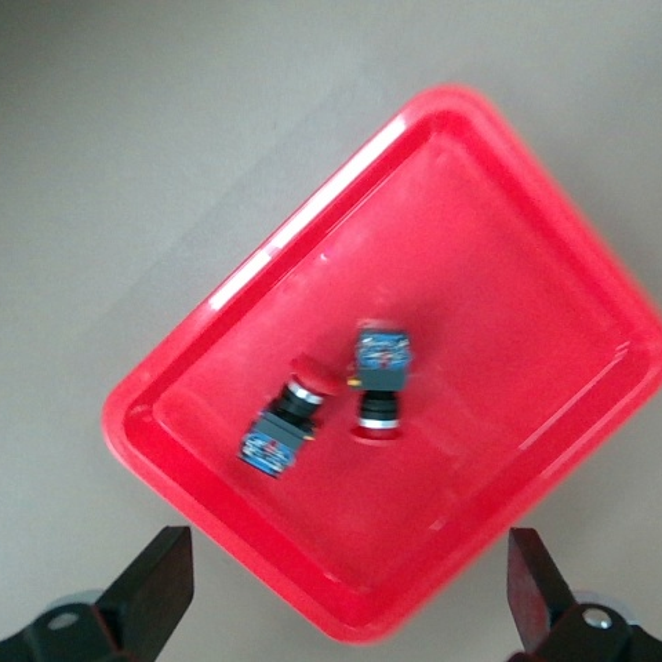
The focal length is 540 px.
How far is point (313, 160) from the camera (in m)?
0.355
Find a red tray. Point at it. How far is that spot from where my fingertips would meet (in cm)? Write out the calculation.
Where the fingertips would meet: pixel (352, 539), depth ≈ 16.4 cm
Red tray: pixel (493, 262), depth ≈ 37.9 cm
Ahead = object depth - fingertip depth = 37.9 - 16.4 = 21.5 cm
Right of the fingertips ≈ 8.6 cm
Down from the fingertips ≈ -11.5 cm
Straight-line distance = sqrt(ahead^2 + right^2 + down^2) = sqrt(21.5^2 + 8.6^2 + (-11.5)^2) = 25.9 cm
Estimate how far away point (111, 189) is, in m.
0.345
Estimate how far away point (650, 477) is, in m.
0.421
